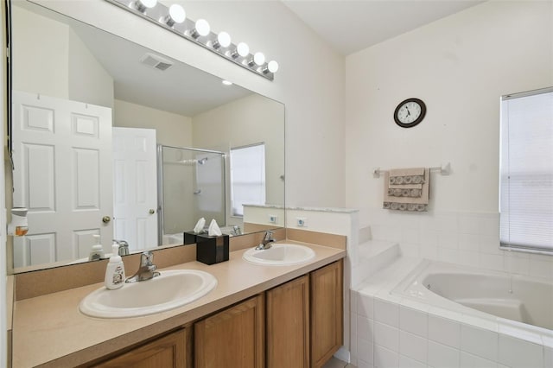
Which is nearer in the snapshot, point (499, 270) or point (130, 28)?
point (130, 28)

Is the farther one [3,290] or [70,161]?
[70,161]

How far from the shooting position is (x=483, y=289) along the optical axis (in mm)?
2117

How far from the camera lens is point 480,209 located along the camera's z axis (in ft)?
7.42

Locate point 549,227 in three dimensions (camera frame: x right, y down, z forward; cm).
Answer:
(217, 35, 199)

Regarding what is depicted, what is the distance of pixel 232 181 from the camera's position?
6.15 ft

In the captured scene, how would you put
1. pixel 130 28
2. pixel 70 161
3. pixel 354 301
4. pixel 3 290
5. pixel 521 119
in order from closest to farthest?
1. pixel 3 290
2. pixel 70 161
3. pixel 130 28
4. pixel 354 301
5. pixel 521 119

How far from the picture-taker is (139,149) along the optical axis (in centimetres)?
136

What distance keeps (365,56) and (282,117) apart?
1.56 metres

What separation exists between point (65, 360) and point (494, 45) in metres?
3.37

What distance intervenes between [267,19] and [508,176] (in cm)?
246

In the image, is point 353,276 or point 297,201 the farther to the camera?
point 297,201

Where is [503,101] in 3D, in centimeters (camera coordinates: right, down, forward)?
(197, -72, 216)

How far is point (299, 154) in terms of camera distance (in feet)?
7.78

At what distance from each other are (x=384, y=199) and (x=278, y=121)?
1475 millimetres

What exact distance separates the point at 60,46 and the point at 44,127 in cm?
38

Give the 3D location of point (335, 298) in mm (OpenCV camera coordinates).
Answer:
(406, 785, 1713)

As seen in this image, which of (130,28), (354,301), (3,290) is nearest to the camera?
(3,290)

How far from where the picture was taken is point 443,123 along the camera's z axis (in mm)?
2445

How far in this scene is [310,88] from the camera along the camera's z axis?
2516mm

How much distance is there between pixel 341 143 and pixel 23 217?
2.79 m

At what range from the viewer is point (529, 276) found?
203 cm

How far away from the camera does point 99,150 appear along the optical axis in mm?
1201
